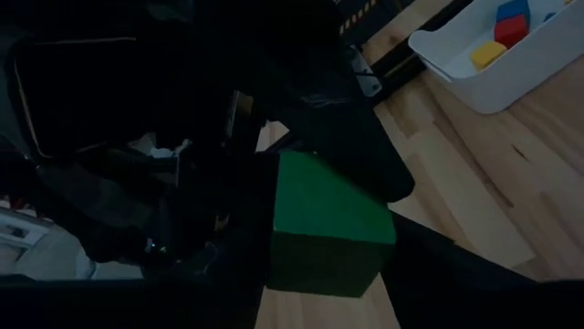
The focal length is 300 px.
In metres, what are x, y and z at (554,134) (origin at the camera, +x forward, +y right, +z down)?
(0.302, 0.267, -0.033)

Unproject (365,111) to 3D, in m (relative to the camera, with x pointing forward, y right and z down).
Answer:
(0.094, 0.022, -0.017)

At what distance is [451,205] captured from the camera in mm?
339

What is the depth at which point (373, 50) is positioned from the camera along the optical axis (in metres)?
0.58

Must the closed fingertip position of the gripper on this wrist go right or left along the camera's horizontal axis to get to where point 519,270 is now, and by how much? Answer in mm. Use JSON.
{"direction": "right", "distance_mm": 195}

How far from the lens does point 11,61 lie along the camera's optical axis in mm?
85

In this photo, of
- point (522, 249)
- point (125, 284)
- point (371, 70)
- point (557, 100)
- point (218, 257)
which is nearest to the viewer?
point (125, 284)

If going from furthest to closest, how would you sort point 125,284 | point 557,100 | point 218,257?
point 557,100 > point 218,257 > point 125,284

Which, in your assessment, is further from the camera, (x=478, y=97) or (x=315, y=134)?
(x=478, y=97)

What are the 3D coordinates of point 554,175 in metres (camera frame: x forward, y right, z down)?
(0.285, 0.252, 0.009)

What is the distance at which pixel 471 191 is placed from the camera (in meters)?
0.33

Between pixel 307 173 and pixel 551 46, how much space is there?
359 millimetres

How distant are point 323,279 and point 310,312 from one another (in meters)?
0.35

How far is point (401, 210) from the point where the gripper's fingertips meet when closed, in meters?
0.30

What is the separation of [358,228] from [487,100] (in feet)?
1.12

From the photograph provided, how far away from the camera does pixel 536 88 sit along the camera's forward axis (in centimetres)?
33.7

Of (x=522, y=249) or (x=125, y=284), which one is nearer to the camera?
(x=125, y=284)

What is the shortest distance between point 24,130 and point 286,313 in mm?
401

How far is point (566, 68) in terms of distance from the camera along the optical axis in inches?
12.83

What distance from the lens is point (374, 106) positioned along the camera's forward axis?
502 millimetres

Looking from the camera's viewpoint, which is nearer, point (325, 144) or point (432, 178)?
point (325, 144)

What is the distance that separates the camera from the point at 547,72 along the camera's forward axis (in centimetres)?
32.6

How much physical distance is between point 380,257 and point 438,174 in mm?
327

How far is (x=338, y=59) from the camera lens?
0.11 meters

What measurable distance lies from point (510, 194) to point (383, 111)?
22.8cm

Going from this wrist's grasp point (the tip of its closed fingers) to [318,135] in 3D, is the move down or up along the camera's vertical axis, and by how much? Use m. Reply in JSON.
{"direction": "up", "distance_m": 0.027}

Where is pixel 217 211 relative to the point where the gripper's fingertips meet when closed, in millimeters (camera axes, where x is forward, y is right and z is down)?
(25, -46, 2)
